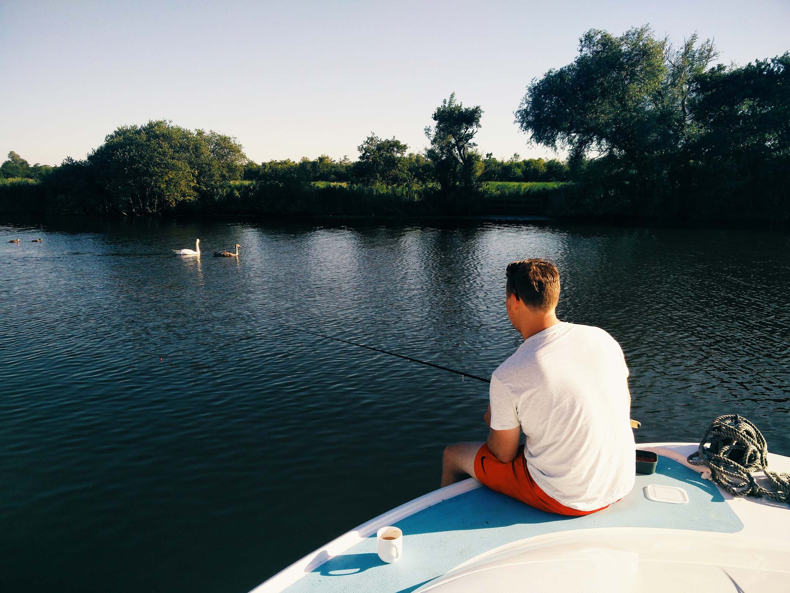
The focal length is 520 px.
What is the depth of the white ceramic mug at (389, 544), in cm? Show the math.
Endpoints: (389, 525), (389, 563)
Real size ≈ 22.0 cm
Size in pixels = 563 − 525 = 38 px
Distance = focal length × real size ÷ size in pixels = 520 × 22.0 ÷ 38 = 301.1 cm
